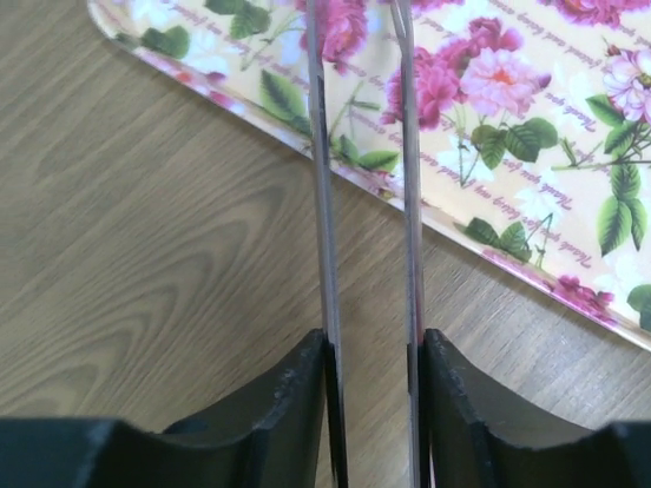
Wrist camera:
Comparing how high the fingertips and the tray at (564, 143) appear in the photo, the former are lower.
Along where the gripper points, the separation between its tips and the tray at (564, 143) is 9.2 centimeters.
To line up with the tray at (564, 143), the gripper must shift right.
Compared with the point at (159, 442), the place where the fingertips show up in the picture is higher.
